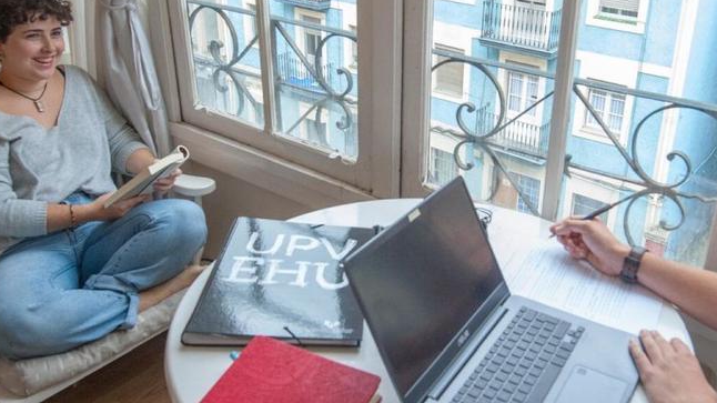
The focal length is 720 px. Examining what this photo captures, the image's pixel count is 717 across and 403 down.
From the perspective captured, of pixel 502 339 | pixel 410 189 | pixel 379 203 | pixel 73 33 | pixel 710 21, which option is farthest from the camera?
pixel 73 33

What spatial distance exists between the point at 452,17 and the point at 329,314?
839 millimetres

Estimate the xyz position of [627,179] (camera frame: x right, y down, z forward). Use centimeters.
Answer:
(59, -5, 152)

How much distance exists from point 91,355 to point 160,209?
0.40 metres

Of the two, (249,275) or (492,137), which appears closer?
(249,275)

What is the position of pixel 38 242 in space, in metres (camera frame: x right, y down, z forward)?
(-0.78, 0.10, 1.85)

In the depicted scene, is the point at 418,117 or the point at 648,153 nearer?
the point at 648,153

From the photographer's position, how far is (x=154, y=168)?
173cm

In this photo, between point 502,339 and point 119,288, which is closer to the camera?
point 502,339

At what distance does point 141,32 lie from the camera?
2121mm

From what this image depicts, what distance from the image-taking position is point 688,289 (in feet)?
3.71

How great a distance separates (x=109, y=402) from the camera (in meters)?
2.04

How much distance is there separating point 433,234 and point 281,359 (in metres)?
0.28

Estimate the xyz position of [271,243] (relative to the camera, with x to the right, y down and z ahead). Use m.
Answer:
(-0.16, 0.08, 1.35)

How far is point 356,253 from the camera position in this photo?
0.91 meters

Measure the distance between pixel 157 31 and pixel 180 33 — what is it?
0.24ft

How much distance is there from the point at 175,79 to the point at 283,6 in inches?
20.8

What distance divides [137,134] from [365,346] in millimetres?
1311

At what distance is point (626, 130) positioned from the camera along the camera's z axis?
148 centimetres

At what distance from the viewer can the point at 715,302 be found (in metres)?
1.10

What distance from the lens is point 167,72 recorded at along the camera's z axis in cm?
232

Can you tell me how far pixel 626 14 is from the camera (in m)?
1.39

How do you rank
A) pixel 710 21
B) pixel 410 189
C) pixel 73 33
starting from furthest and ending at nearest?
pixel 73 33 → pixel 410 189 → pixel 710 21
